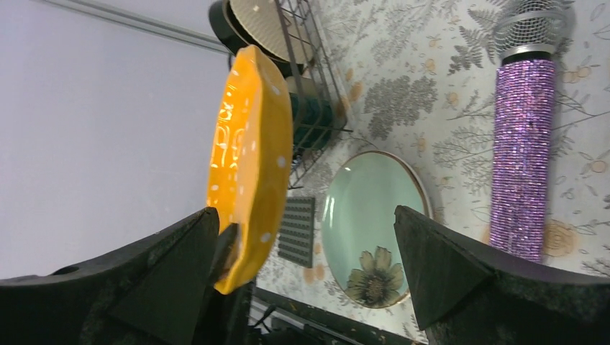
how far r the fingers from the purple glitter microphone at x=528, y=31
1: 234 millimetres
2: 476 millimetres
1
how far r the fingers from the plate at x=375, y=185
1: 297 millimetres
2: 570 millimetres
1
